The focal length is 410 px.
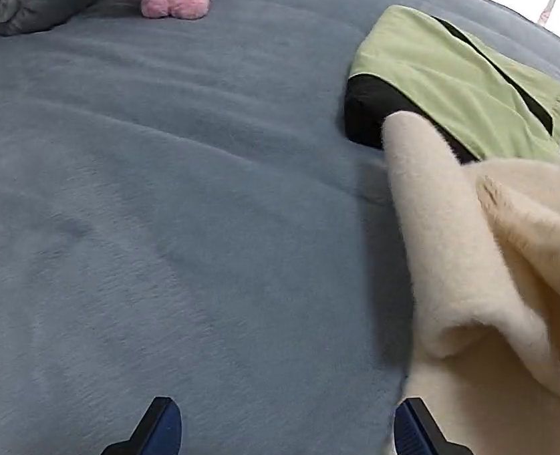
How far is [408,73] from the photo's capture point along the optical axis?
395mm

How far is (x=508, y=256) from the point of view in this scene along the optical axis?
0.205 meters

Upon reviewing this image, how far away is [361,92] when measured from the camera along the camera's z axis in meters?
0.361

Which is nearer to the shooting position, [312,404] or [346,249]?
[312,404]

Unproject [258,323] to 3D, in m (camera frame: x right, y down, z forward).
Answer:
(-0.012, 0.054, 0.229)

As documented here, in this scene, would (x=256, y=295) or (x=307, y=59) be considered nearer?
(x=256, y=295)

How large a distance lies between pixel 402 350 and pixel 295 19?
477mm

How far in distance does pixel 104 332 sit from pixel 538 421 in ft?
0.871

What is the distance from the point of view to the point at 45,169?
286mm

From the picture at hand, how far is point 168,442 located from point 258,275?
0.157 meters

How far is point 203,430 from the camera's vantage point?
18.1cm

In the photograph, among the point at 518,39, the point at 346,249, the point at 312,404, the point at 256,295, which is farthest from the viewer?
the point at 518,39

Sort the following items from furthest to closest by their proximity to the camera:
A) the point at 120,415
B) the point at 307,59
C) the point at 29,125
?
1. the point at 307,59
2. the point at 29,125
3. the point at 120,415

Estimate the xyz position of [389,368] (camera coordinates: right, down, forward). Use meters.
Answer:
(0.063, 0.079, 0.220)

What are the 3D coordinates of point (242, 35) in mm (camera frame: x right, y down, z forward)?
(-46, -243, 477)

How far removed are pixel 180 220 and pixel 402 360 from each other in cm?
16.7

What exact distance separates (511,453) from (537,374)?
0.049 m

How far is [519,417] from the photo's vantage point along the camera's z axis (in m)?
0.199

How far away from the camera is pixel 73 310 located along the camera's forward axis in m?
0.210

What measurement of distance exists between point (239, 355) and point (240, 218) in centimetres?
9.9

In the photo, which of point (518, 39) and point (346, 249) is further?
point (518, 39)

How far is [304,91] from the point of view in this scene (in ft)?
1.340

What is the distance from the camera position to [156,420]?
0.305 feet
